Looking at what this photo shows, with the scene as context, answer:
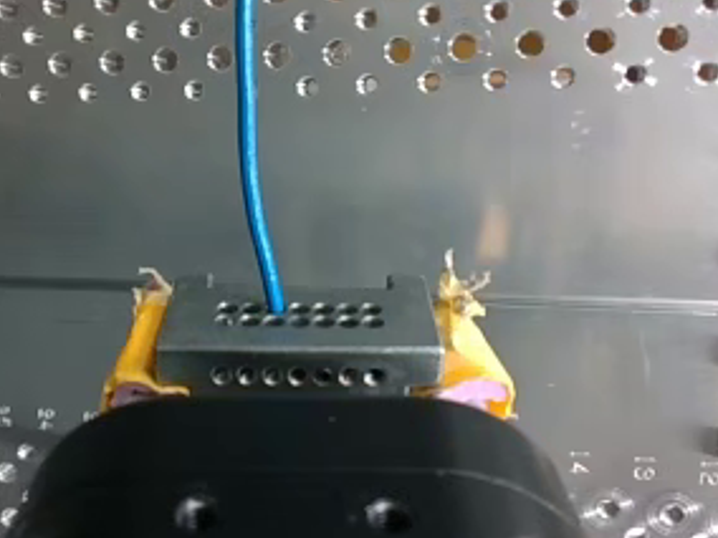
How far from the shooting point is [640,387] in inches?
9.92

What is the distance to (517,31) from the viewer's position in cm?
23.7

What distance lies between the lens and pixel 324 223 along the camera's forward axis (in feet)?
0.849

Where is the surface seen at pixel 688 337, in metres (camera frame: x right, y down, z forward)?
(0.102, 0.021, 0.247)

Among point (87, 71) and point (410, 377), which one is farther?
point (87, 71)

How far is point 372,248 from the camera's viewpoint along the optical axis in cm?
25.8

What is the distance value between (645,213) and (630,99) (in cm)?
3.5

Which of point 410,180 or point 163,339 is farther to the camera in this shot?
point 410,180

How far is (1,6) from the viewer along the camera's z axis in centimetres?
26.3

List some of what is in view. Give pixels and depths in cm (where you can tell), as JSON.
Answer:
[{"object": "black connector", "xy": [294, 334], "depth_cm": 11.1}, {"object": "blue cable", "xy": [254, 152]}]

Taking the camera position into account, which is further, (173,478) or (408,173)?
(408,173)

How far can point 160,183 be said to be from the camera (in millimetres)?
266

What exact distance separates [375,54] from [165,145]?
7.9 centimetres

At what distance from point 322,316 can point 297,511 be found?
47 millimetres

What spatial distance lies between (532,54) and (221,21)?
0.101m

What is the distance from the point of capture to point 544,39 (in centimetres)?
23.7

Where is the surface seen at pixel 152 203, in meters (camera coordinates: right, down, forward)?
(-0.074, -0.024, 0.268)

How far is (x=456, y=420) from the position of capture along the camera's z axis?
3.32 inches
